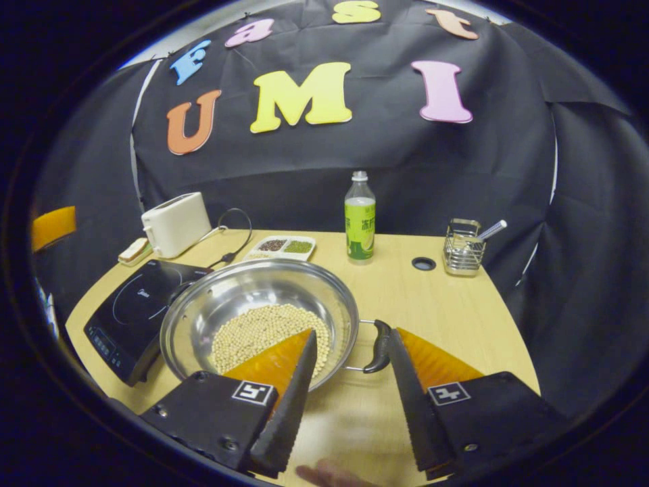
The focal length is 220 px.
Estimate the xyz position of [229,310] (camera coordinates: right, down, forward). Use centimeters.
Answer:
(-15.6, 11.9, 31.2)

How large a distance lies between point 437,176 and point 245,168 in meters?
0.655

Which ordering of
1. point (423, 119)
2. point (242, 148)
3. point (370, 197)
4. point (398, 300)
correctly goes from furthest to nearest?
1. point (242, 148)
2. point (423, 119)
3. point (370, 197)
4. point (398, 300)

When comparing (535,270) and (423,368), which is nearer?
(423,368)

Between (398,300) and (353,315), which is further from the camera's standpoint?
(398,300)

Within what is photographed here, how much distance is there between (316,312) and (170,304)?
25.0 centimetres

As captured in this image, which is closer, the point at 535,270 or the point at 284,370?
the point at 284,370

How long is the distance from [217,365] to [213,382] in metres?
0.211

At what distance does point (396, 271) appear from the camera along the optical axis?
16.98 inches

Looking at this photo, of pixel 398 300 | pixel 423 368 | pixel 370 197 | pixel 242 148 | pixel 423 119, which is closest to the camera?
pixel 423 368

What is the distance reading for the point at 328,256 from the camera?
51.4 centimetres

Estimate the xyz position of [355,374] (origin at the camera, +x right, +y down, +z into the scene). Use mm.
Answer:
(33, 188, 227)

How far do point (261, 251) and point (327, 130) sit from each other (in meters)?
0.462

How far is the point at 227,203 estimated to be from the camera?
2.566ft

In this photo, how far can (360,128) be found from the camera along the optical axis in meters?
0.578

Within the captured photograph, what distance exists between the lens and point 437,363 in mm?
84

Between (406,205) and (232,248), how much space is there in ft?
1.825

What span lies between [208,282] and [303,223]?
0.490 metres

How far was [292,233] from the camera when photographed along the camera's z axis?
642mm

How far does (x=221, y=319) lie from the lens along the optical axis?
295 mm

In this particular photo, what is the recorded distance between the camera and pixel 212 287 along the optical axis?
0.315 metres

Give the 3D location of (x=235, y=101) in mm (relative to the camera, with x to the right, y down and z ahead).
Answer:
(-353, -596, 589)

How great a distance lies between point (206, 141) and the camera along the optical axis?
66.8cm
